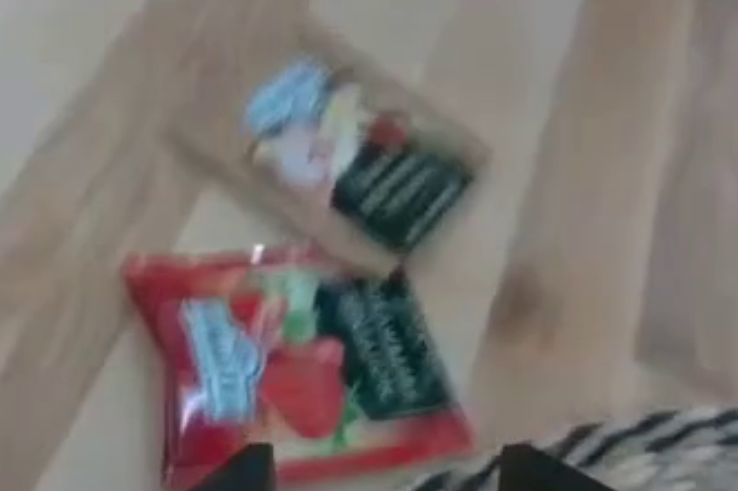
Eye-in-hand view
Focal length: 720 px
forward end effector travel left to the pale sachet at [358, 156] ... 12.7 centimetres
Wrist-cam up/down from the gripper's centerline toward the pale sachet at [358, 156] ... up
